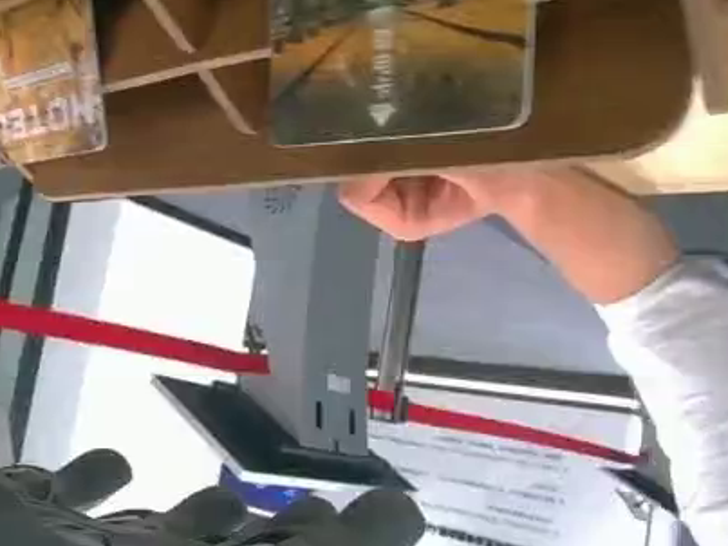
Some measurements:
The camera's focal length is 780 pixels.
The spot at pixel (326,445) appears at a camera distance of 1515 mm.
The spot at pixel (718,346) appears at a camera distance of 646 mm.
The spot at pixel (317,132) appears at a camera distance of 146 mm.
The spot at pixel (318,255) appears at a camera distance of 1634 mm.
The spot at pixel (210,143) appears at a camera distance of 207 mm.
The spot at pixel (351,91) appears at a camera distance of 142 mm.
